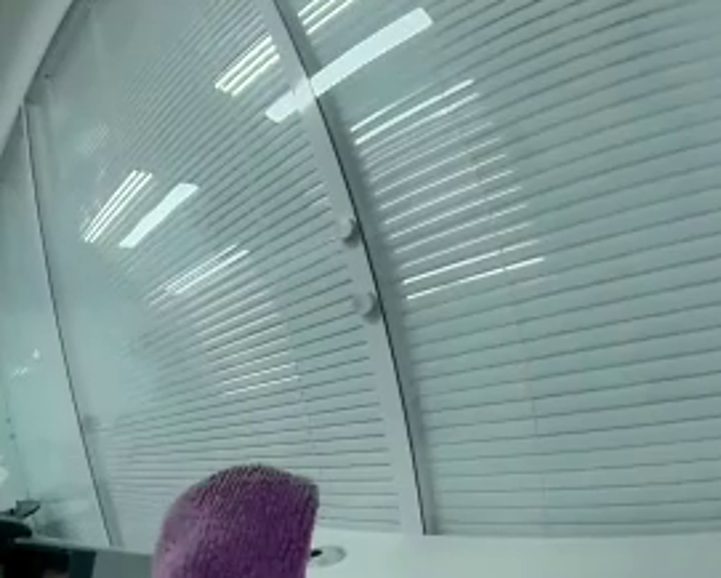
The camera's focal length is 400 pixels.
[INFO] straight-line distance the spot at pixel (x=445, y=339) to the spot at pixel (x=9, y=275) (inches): 75
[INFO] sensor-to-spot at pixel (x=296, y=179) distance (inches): 26
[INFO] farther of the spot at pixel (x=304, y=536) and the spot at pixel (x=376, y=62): spot at pixel (x=376, y=62)
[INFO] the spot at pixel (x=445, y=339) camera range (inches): 21
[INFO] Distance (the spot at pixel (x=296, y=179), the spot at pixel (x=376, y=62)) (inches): 8
